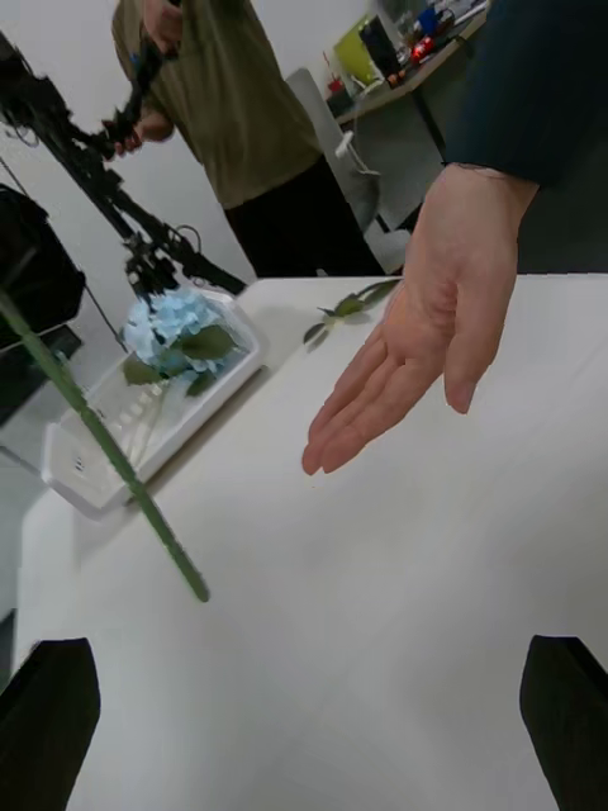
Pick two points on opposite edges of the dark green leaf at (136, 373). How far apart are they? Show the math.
Actual span ≈ 6.1 cm
Endpoints: (123, 363), (150, 383)
Span in pixels = sqrt((150 - 123)^2 + (383 - 363)^2) = 34 px
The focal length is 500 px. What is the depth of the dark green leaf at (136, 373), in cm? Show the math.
Distance from the camera = focal length * actual span / span in pixels = 500 * 6.1 / 34 = 89.7 cm
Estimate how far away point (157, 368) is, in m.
0.86
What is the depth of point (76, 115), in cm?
197.9
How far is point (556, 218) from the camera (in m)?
1.95
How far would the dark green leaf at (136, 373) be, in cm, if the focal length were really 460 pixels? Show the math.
Distance from the camera = focal length * actual span / span in pixels = 460 * 6.1 / 34 = 82.5 cm
